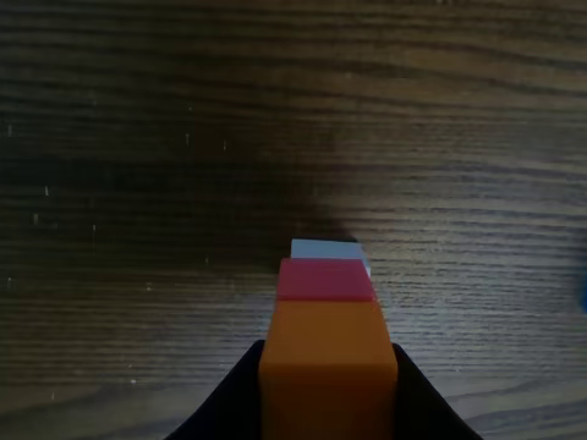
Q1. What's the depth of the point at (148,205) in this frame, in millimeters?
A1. 149 mm

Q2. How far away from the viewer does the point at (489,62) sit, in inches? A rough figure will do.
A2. 5 in

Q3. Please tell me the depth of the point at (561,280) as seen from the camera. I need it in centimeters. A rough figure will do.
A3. 15 cm

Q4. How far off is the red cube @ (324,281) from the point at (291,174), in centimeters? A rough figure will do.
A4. 5 cm

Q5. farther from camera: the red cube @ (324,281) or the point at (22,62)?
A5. the point at (22,62)

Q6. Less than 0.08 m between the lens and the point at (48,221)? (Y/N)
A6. N

